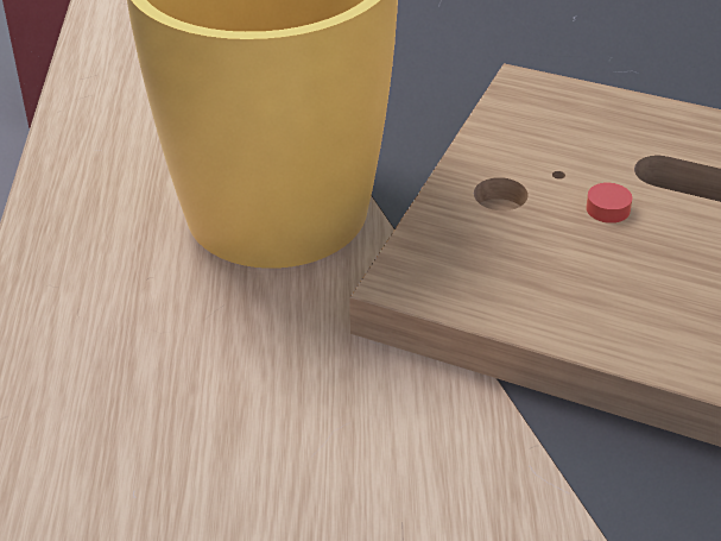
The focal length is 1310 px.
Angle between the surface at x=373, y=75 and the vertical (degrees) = 4
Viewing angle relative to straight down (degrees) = 49
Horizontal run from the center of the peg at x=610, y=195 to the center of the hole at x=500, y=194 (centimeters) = 4
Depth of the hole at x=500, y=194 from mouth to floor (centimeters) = 1
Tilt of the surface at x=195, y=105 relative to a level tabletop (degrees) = 86
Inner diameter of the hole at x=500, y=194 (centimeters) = 2
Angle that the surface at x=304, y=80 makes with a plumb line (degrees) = 3
